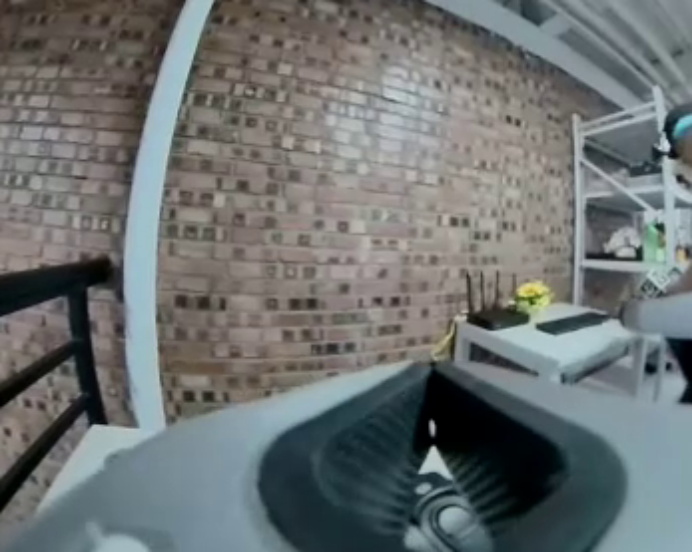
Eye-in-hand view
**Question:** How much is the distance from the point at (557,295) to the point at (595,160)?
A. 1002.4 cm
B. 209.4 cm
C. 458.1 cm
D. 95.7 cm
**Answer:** D

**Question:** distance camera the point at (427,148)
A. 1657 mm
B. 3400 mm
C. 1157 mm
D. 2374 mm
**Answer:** C

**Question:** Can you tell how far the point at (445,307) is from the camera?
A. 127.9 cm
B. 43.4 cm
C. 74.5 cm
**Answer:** A

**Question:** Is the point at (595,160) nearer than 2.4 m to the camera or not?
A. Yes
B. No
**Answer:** A

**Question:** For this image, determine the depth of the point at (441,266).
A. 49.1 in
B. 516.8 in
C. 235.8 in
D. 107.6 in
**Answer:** A

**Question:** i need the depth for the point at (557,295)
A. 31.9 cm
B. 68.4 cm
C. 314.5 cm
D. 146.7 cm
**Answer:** D

